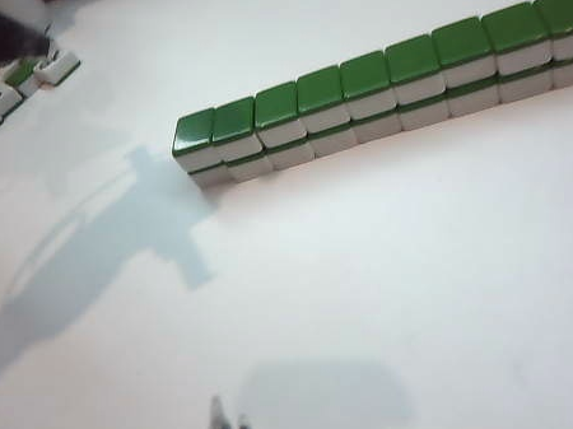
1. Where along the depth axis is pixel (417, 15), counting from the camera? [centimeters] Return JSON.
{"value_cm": 49.3}
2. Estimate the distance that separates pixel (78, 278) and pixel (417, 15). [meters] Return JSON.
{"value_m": 0.351}
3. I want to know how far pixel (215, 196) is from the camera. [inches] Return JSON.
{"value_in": 17.5}
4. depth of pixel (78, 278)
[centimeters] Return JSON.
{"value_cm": 44.6}
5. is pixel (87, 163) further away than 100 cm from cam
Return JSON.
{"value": false}
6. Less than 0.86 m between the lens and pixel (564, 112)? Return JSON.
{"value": true}
